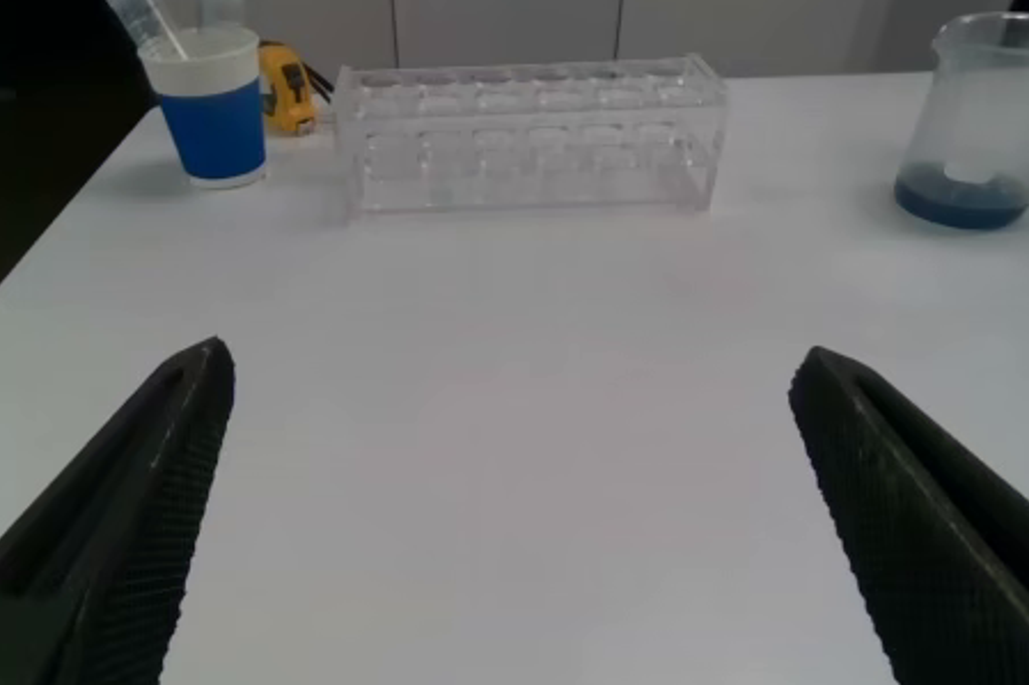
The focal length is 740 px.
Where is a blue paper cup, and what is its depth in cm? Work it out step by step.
Position in the image: (205, 83)
Endpoints: (198, 31), (208, 187)
Apparent size = √((208 - 198)² + (187 - 31)²) = 156 px
True size ≈ 9.9 cm
Distance = focal length × true size / apparent size = 740 × 9.9 / 156 = 47.0 cm
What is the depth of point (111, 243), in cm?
46.9
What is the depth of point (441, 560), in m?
0.274
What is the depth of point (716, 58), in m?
1.205
